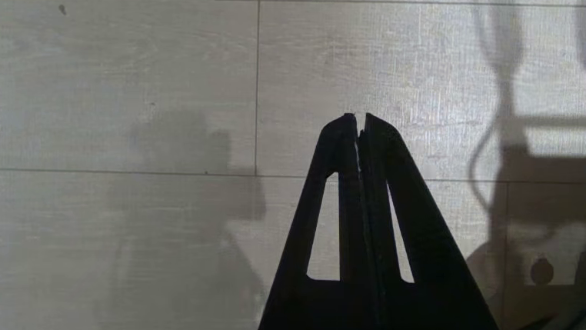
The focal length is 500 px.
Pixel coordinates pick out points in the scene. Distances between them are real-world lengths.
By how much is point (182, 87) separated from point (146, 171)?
104mm

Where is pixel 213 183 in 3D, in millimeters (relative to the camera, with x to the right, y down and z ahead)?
(-88, 20, 571)

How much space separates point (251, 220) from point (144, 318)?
0.559ft

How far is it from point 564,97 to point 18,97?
0.614m

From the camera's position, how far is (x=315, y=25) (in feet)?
1.806

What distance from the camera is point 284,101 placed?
55.9cm

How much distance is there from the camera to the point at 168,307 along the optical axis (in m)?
0.584

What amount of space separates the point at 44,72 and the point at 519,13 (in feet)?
1.759

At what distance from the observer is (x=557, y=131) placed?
1.774 feet

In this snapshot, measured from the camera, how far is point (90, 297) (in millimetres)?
590

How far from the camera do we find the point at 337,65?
1.811 feet

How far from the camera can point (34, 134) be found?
58.1 cm

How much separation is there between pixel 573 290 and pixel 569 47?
10.77 inches

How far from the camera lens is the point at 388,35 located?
54.5cm

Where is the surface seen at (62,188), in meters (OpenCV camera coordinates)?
(-0.261, 0.025, 0.583)

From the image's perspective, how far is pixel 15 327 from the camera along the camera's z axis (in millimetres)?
599

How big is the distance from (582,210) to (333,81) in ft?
1.034

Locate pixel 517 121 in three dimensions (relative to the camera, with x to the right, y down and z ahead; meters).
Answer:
(0.252, -0.049, 0.543)
